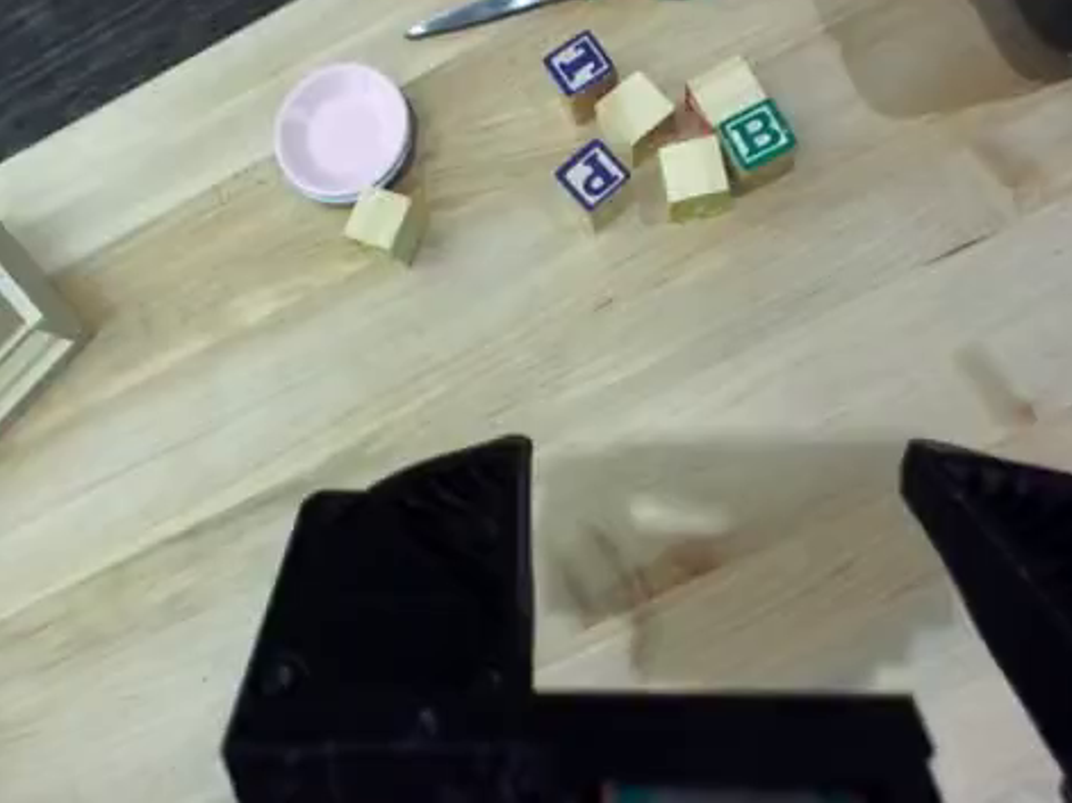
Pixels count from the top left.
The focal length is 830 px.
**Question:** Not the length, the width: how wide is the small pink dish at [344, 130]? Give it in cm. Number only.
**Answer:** 8.0

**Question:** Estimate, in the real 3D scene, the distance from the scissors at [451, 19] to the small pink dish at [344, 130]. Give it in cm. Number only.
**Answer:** 9.0

